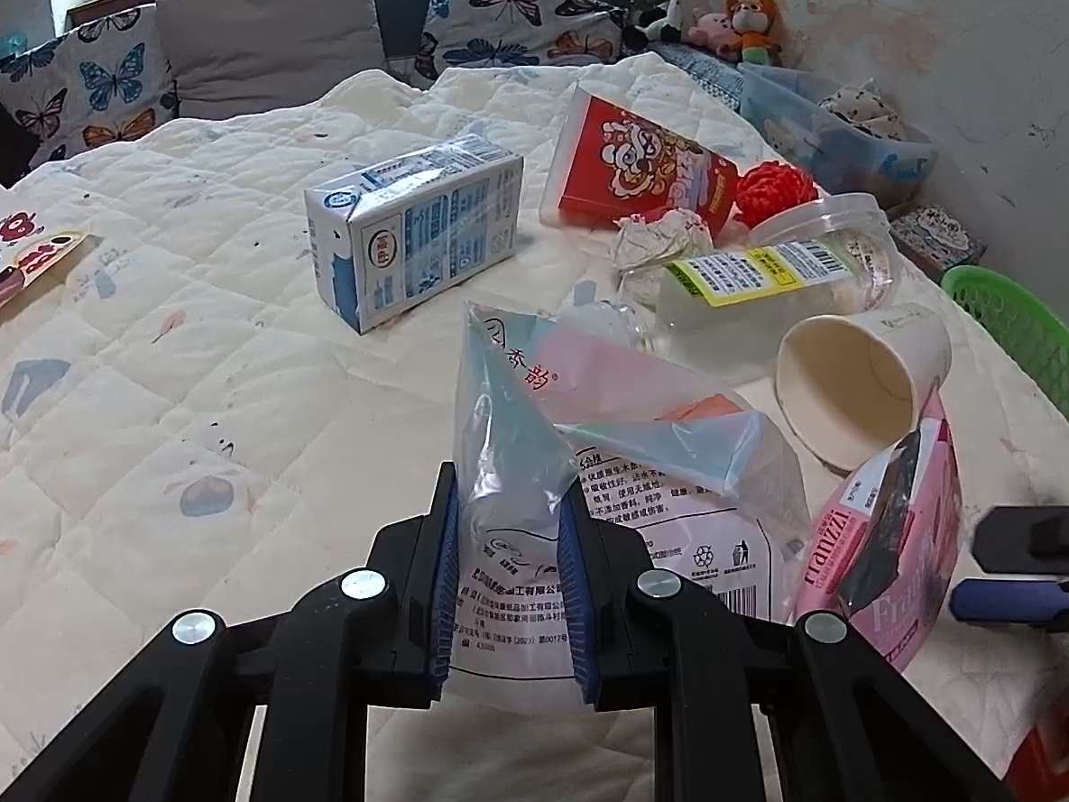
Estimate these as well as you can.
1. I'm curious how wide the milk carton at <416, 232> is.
About 7.3 cm.
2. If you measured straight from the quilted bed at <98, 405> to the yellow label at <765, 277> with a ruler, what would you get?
About 32.2 cm.
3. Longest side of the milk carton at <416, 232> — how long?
About 11.4 cm.
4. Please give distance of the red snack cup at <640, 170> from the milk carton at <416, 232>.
About 14.1 cm.
